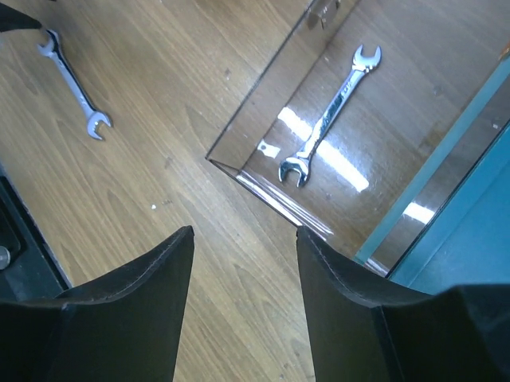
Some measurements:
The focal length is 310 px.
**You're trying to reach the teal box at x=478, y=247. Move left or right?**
Right

